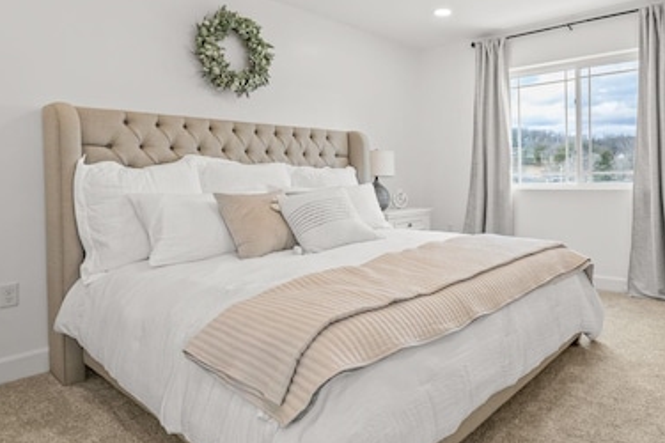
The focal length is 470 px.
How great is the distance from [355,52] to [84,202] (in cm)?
270

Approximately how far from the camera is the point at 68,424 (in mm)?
2298

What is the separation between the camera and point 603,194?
12.5ft

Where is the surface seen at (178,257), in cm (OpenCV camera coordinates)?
(-72, 17, 247)

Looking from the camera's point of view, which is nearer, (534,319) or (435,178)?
(534,319)

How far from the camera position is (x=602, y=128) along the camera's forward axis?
3819 millimetres

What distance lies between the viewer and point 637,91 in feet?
11.3

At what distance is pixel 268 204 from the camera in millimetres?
2717

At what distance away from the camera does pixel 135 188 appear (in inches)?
108

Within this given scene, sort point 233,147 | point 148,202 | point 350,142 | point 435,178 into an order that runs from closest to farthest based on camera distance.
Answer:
point 148,202
point 233,147
point 350,142
point 435,178

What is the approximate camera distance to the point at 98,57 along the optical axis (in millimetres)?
2960

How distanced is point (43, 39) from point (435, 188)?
357 cm

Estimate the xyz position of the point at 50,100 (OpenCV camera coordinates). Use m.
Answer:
(-1.49, -0.68, 2.83)

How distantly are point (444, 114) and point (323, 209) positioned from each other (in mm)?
2717

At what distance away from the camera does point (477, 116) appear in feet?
14.5

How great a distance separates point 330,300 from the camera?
1542mm

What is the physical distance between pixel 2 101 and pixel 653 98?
14.0 ft

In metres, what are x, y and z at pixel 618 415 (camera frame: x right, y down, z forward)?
(1.23, 0.83, 1.87)

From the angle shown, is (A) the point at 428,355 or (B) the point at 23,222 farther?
(B) the point at 23,222

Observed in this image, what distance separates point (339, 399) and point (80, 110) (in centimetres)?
233

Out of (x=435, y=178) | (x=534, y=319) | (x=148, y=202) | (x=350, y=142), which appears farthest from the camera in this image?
(x=435, y=178)

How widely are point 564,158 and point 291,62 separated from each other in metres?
2.63
